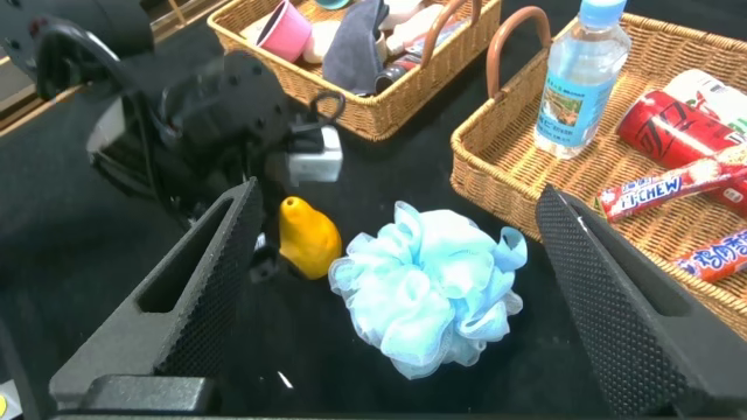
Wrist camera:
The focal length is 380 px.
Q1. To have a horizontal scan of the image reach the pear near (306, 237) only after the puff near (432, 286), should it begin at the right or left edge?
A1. right

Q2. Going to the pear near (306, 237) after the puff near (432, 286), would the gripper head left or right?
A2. left

